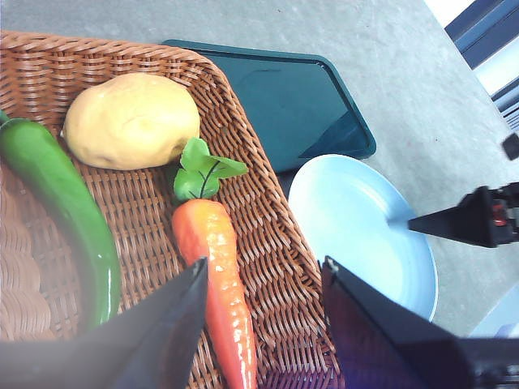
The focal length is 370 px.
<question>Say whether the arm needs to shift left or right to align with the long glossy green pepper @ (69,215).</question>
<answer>left</answer>
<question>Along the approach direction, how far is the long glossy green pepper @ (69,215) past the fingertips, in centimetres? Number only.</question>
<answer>8.6</answer>
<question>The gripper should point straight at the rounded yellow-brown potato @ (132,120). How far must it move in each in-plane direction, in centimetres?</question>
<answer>left: 8.6, then up: 3.3</answer>
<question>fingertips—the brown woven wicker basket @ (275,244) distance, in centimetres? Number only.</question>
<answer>14.3</answer>
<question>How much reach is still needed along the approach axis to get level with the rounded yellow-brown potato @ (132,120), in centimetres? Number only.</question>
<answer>12.7</answer>
